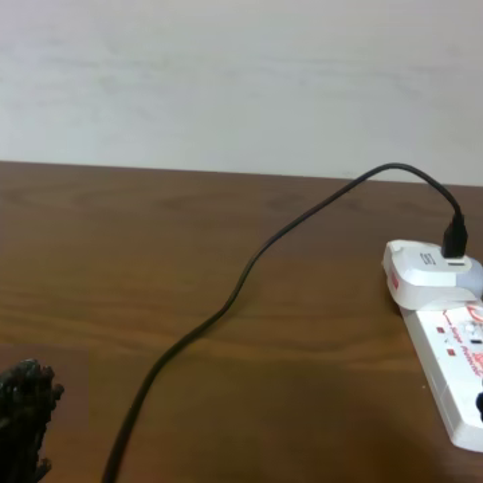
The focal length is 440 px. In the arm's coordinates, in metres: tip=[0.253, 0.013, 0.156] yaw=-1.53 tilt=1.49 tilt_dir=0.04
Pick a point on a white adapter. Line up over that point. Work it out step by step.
White adapter: pixel (438, 283)
Where the gripper would land: below the picture
Error right in the picture ≈ 0.136 m
Error up in the picture ≈ 0.204 m
Picture right, in the arm's axes = (cos(yaw), sin(yaw)) = (cos(-1.53), sin(-1.53)) = (0.041, -0.999)
Picture up, in the arm's axes = (-sin(yaw), cos(yaw)) = (0.999, 0.041)
Move = error right × picture right + error up × picture up = 0.136 × (0.041, -0.999) + 0.204 × (0.999, 0.041) = (0.209, -0.128) m
Target = tip + move = (0.253, 0.013) + (0.209, -0.128) = (0.462, -0.115) m
Length of the move = √(0.209² + (-0.128)²) = 0.245 m
Lined up before the move (within 0.02 m)? 0.245 ≥ 0.02, so no
